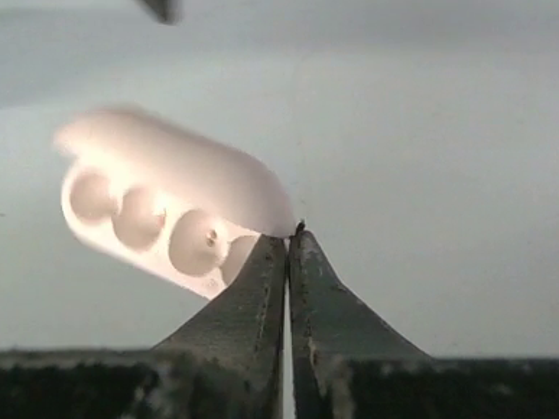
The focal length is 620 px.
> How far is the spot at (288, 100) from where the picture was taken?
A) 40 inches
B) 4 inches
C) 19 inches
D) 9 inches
C) 19 inches
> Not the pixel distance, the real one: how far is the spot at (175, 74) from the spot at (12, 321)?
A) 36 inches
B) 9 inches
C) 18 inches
B) 9 inches
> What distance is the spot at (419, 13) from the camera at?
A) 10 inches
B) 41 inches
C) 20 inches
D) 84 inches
C) 20 inches
